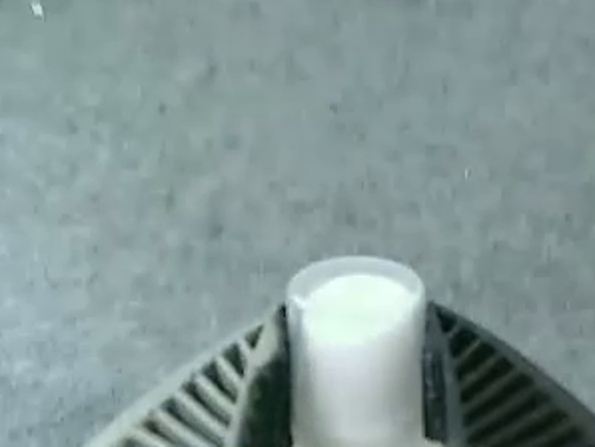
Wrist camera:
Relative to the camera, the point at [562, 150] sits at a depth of 41.0 cm.
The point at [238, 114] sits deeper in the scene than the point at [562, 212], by 8.2 cm.
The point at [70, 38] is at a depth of 53.4 cm.
